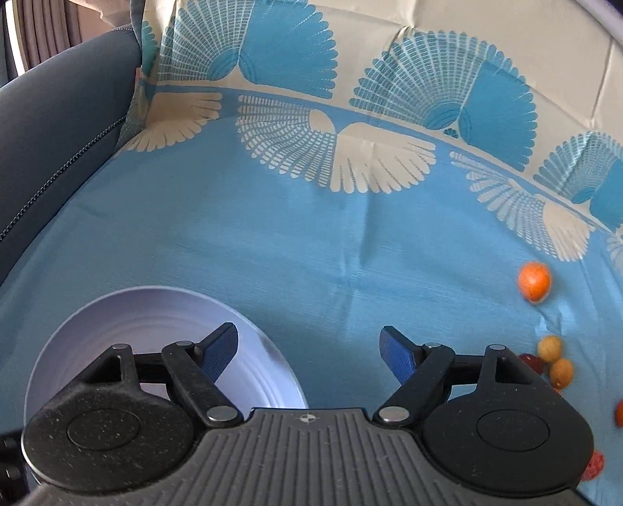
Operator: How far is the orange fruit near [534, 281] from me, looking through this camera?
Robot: 0.210 m
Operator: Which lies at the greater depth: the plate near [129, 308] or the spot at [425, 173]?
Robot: the spot at [425, 173]
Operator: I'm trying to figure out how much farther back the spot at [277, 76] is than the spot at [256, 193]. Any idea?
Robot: 0.055 m
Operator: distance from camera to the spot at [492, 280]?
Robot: 0.236 m
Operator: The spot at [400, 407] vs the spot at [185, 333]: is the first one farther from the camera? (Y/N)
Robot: N
